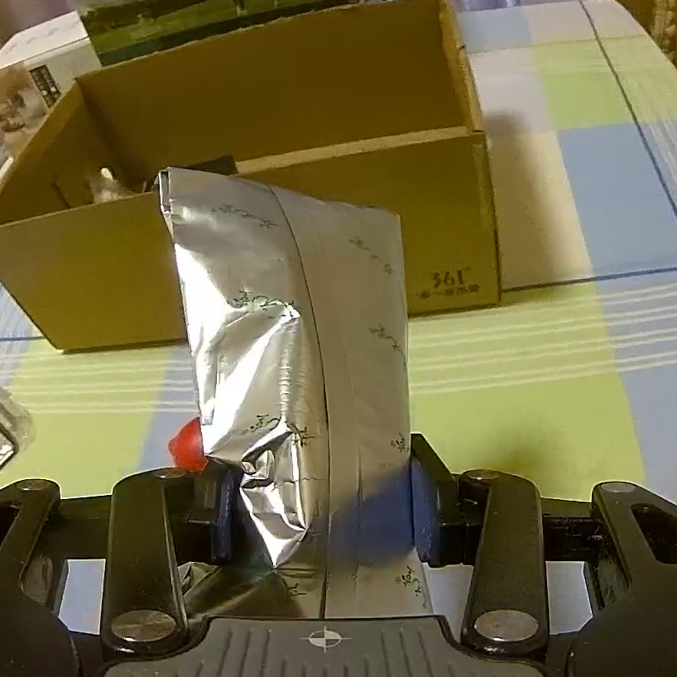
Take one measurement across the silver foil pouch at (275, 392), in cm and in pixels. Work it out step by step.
Physical span ~ 4.3 cm
Edges: (199, 397), (406, 384)
Apparent span = sqrt((406 - 199)**2 + (397 - 384)**2) = 207 px
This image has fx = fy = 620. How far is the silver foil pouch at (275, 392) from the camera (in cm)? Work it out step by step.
Distance from the camera = focal length * physical span / apparent span = 620 * 4.3 / 207 = 12.9 cm
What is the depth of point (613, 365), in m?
0.330
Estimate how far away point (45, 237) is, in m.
0.360
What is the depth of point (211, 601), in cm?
9.8
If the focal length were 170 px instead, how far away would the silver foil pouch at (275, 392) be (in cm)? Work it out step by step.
Distance from the camera = focal length * physical span / apparent span = 170 * 4.3 / 207 = 3.5 cm
